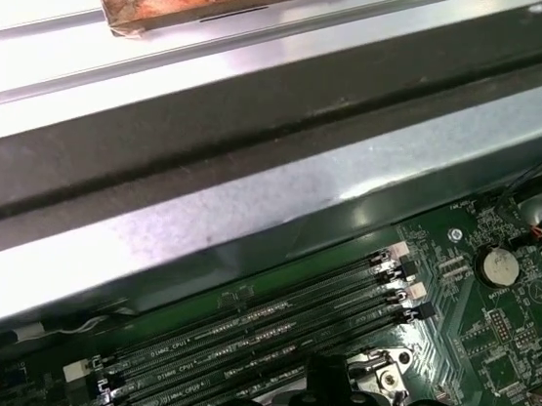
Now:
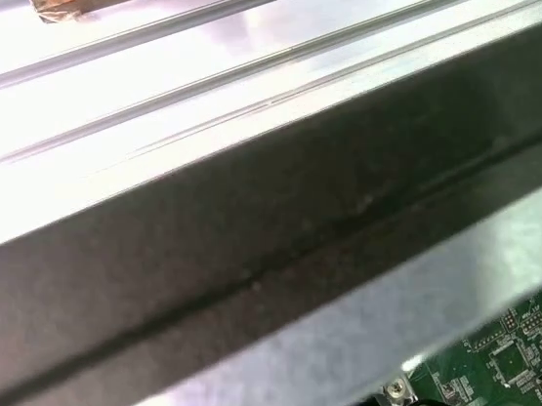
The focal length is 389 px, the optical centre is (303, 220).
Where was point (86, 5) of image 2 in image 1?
[150, 24]
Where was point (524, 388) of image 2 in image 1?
[514, 400]
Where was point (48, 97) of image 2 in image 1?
[108, 96]
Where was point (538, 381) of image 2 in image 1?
[528, 394]
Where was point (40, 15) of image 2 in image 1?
[112, 29]
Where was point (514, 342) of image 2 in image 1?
[506, 353]
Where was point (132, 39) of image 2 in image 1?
[184, 54]
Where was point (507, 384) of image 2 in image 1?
[497, 393]
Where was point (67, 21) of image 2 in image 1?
[133, 36]
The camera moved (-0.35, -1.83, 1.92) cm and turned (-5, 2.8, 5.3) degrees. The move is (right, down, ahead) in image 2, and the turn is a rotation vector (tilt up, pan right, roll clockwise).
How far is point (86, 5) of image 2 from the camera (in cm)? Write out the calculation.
Match in image 1: (150, 24)
Lens distortion: small
With the camera's turn undone = (150, 24) rotated by (5, -2.8, -5.3) degrees = (99, -8)
Parallax in x = 99 - 86 = 13 px
Pixels from centre = 99 - 303 = -204 px
Depth = (focal length * move right - pixels from centre * move ahead) / parallax = (389 * (-0.35) - (-204) * 1.92) / 13 = (-136.15 - (-391.68)) / 13 = 255.53 / 13 = 19.7 cm
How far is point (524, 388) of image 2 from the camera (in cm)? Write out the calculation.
Match in image 1: (514, 400)
Lens distortion: small
With the camera's turn undone = (514, 400) rotated by (5, -2.8, -5.3) degrees = (497, 339)
Parallax in y = 339 - 388 = -49 px
Pixels from centre = 339 - 220 = 119 px
Depth = (focal length * move down - pixels from centre * move ahead) / parallax = (389 * (-1.83) - 119 * 1.92) / (-49) = (-711.87 - 228.48) / (-49) = -940.35 / (-49) = 19.2 cm
